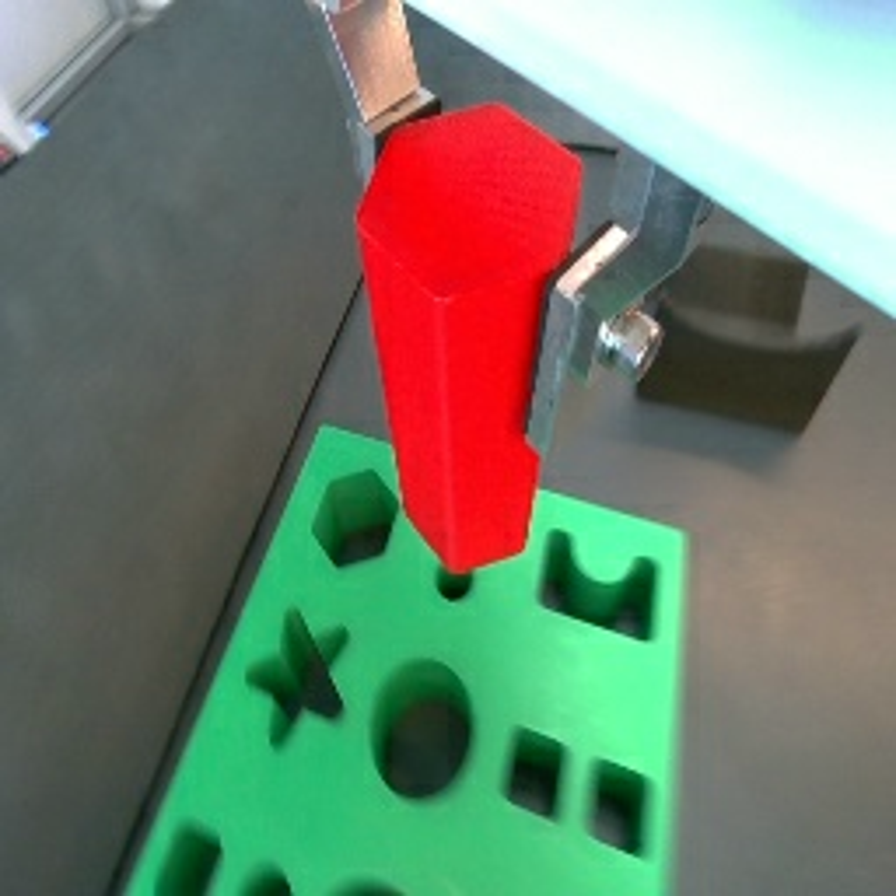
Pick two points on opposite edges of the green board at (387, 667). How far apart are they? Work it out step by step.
True span ≈ 23.4 cm
Edges: (221, 662), (679, 676)
Apparent span = √((679 - 221)² + (676 - 662)²) = 458 px
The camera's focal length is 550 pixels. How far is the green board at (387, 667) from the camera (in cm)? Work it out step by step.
Depth = focal length × true span / apparent span = 550 × 23.4 / 458 = 28.1 cm
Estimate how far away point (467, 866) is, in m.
0.238
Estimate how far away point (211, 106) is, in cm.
40.0
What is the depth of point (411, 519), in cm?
19.0
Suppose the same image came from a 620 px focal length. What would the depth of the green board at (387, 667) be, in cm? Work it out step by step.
Depth = focal length × true span / apparent span = 620 × 23.4 / 458 = 31.7 cm
